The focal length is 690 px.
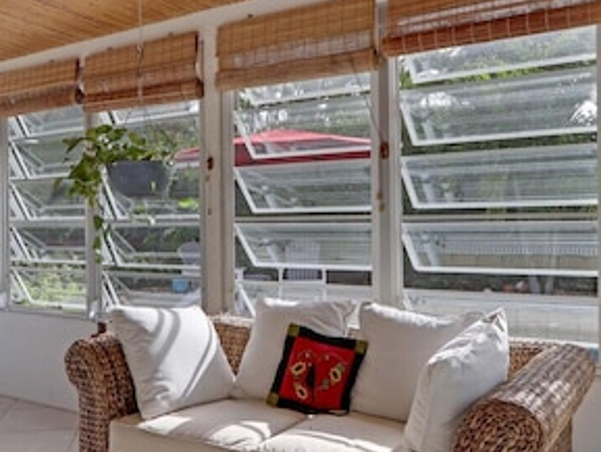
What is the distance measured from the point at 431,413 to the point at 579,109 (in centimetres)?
152

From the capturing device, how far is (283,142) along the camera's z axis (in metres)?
3.80

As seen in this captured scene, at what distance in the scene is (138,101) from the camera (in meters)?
4.24

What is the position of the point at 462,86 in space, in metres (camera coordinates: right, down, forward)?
(0.77, -0.67, 3.22)

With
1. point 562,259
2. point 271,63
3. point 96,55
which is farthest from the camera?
point 96,55

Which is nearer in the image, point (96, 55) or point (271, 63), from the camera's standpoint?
point (271, 63)

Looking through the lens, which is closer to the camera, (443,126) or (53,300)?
(443,126)

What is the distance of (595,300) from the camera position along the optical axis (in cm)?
296

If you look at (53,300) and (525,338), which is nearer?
(525,338)

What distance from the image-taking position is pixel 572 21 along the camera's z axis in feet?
9.20

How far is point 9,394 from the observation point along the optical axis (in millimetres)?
5134

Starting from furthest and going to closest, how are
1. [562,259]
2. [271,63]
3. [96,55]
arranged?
[96,55] > [271,63] > [562,259]

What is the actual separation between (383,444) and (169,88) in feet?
8.14

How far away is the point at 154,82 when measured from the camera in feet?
13.6

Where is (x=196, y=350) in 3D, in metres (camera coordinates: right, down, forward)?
(-0.47, 0.55, 3.14)

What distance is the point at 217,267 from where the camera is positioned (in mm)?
4069

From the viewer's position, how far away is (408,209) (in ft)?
11.1

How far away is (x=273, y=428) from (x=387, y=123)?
1.55m

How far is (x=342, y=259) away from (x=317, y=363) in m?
0.77

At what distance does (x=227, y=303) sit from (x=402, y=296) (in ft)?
3.66

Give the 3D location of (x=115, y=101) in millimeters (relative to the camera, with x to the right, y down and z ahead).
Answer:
(-1195, -811, 4361)

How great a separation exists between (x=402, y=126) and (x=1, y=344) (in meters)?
3.54

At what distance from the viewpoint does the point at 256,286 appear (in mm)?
3973
